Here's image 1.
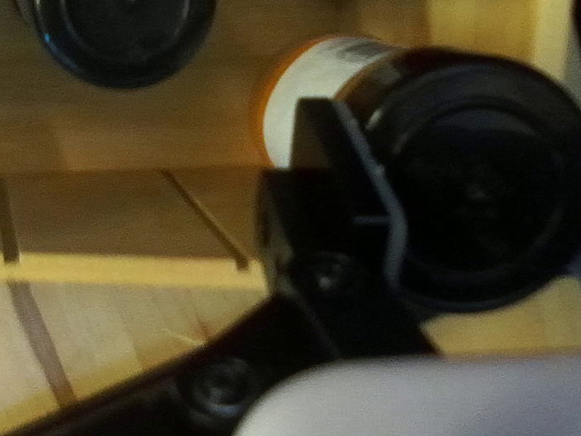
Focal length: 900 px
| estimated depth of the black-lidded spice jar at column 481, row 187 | 15.8 centimetres |
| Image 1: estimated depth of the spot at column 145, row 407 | 11.4 centimetres |
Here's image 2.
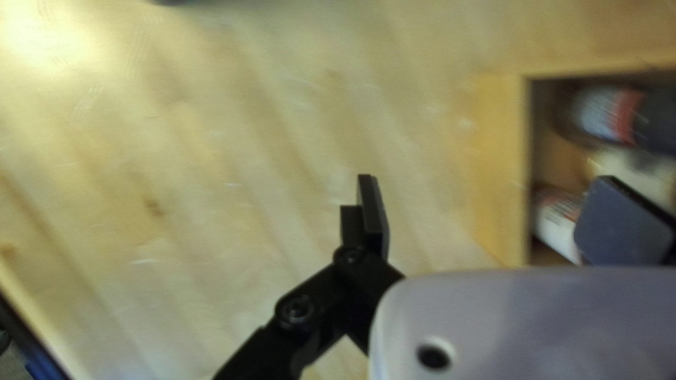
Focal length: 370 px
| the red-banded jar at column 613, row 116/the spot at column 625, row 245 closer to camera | The spot at column 625, row 245 |
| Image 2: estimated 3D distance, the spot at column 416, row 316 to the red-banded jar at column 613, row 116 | 22.8 centimetres |
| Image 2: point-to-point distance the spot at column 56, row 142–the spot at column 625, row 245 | 37.1 centimetres |
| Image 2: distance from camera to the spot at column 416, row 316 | 8.1 centimetres |
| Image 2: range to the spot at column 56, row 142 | 29.9 centimetres |
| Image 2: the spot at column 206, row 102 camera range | 29.6 centimetres |
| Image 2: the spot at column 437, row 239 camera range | 33.2 centimetres |
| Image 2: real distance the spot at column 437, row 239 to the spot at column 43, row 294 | 35.5 centimetres |
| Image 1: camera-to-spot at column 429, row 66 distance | 15.7 centimetres |
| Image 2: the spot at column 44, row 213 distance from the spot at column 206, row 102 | 16.8 centimetres |
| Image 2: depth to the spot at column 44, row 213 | 31.2 centimetres |
